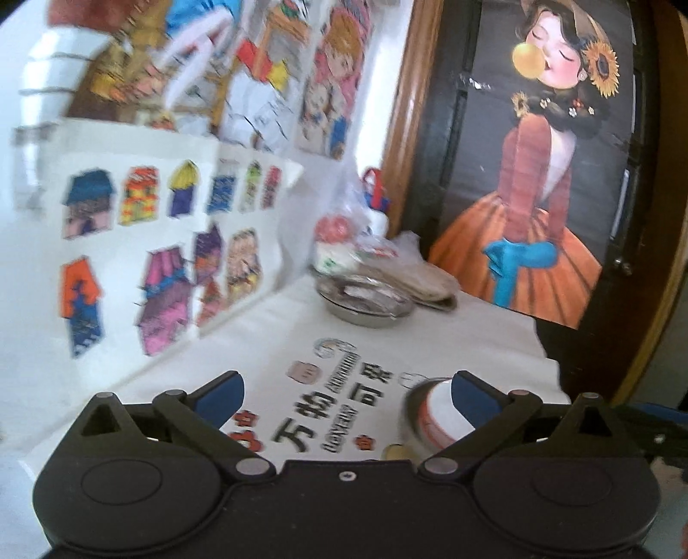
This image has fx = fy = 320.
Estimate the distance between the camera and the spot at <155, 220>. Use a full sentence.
The spot at <155, 220> has a depth from the camera of 24.8 centimeters.
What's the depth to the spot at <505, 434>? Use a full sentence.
Relative to the camera, the spot at <505, 434> sits at a depth of 6.9 centimeters.
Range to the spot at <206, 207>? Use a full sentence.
The depth of the spot at <206, 207> is 31.4 centimeters.
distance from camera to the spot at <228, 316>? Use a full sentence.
The camera depth at the spot at <228, 316> is 41.6 centimeters.
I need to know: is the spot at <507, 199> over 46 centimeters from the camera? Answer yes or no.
Yes
